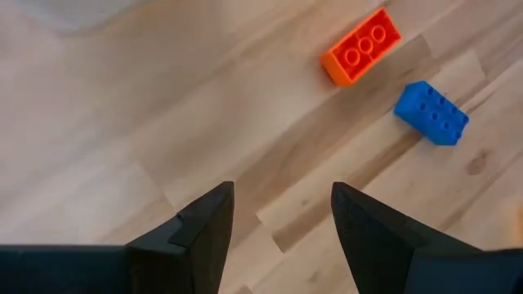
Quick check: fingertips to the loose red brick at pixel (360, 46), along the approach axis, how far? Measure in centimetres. About 13.9 cm
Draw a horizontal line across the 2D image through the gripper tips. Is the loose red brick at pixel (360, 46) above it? Yes
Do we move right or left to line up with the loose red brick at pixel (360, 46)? Right
